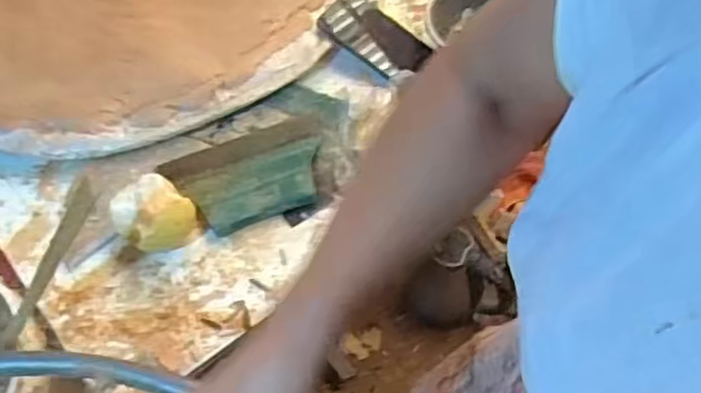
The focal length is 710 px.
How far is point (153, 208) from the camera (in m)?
0.755
